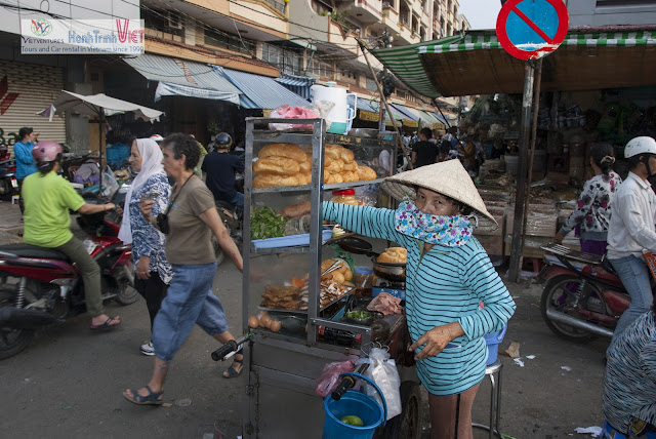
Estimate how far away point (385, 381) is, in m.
1.926
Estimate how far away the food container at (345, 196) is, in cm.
322.7
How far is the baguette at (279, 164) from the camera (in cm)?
253.1
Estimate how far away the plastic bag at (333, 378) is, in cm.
202.9
